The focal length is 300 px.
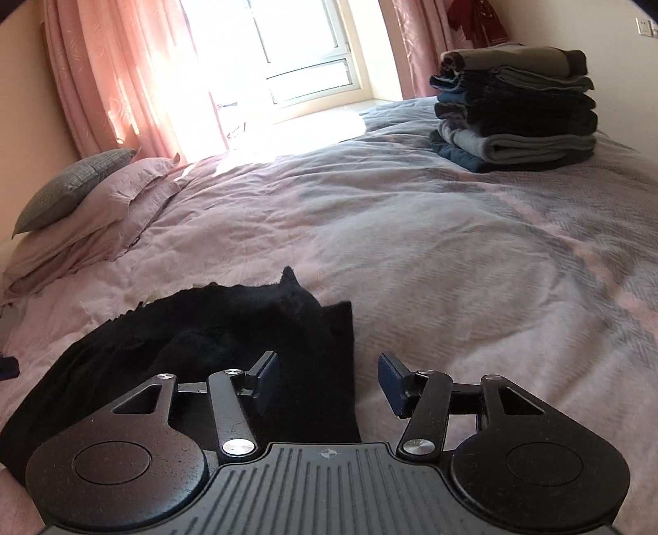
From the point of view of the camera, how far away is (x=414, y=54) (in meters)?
1.346

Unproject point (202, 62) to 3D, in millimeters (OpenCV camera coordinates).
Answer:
(-677, -1263, 1288)

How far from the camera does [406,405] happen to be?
0.095m

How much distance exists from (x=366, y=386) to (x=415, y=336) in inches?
2.09

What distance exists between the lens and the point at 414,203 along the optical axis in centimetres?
39.1

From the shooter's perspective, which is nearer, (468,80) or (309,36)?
(468,80)

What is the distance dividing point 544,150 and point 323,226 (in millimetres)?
435

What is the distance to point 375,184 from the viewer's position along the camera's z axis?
51.6 centimetres

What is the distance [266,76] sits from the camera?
6.512 ft

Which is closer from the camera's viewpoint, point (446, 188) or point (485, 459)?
point (485, 459)

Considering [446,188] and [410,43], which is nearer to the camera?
[446,188]

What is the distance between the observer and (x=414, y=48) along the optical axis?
1.317 m

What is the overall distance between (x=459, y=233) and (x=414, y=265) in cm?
6.6

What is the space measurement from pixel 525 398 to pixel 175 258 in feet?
1.834

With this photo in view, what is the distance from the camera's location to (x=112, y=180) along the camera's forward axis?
0.694 meters

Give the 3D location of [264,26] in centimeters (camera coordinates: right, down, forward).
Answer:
(-44.8, -200.6, 169.8)

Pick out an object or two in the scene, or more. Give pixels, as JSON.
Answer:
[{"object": "bright window", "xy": [304, 62]}]

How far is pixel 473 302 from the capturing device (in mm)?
228
